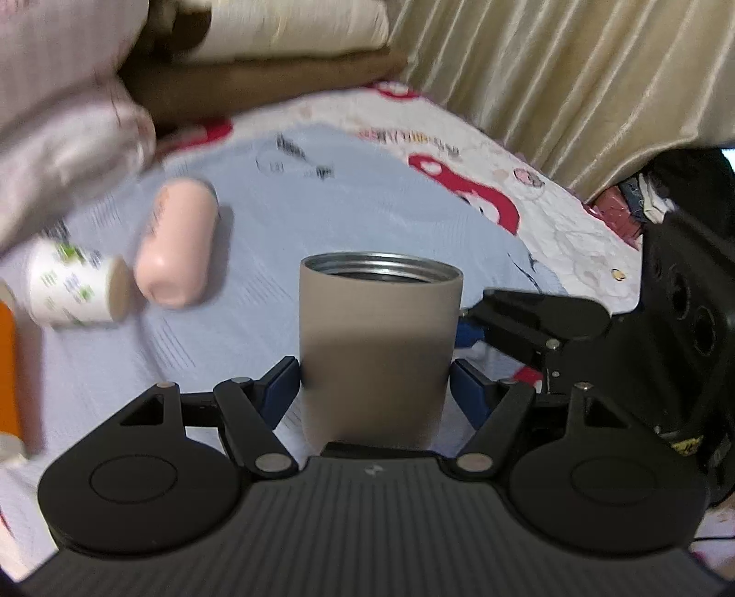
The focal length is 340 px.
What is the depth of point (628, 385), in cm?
11.5
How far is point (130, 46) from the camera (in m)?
0.241
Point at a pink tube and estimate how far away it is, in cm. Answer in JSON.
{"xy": [177, 244], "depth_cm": 22.3}
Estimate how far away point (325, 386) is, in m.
0.129
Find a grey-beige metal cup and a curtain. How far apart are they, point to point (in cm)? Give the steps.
Grey-beige metal cup: at (379, 340), depth: about 12.0 cm
Curtain: at (574, 83), depth: about 72.4 cm
Offset across the image: about 83.3 cm
Depth offset = 72.4 - 12.0 = 60.4 cm
Total distance = sqrt(offset across the image^2 + depth offset^2) = sqrt(83.3^2 + 60.4^2) = 102.9 cm
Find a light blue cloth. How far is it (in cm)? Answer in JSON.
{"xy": [276, 207], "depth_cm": 35.7}
